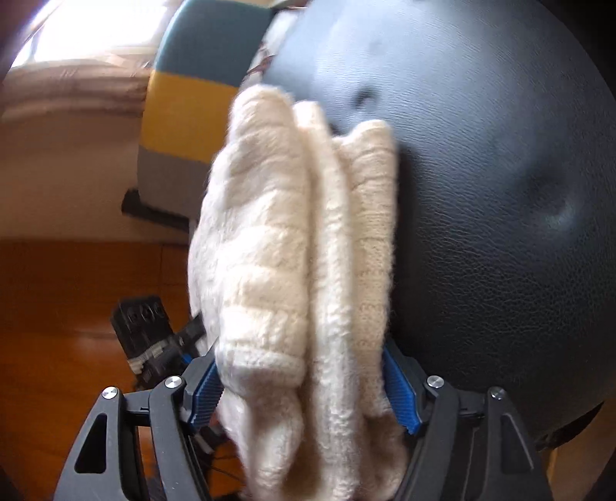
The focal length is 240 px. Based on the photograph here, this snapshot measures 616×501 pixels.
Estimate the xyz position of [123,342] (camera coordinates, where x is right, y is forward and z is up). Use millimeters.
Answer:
(-189, 188, -77)

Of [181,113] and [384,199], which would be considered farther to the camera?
[181,113]

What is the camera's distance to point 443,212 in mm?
85

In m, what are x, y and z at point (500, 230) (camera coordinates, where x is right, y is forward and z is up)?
(0.071, 0.063, 0.014)

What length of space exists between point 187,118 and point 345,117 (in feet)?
3.072

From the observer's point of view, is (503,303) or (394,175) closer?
(503,303)

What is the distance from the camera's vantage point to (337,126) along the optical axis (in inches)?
5.70

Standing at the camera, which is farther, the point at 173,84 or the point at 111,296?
the point at 111,296

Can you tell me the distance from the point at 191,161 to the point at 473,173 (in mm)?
1106

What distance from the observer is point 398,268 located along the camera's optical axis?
0.107 m

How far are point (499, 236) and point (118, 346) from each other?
158.0 centimetres

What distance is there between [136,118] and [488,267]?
4.727ft

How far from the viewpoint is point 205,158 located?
0.906m

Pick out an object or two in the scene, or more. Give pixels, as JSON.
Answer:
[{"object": "table", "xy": [501, 193]}, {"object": "sweater", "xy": [293, 239]}]

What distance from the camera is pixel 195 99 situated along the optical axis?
683mm

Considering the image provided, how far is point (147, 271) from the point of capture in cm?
142.0

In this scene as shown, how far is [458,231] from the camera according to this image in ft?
0.261

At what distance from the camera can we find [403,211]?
0.341 feet
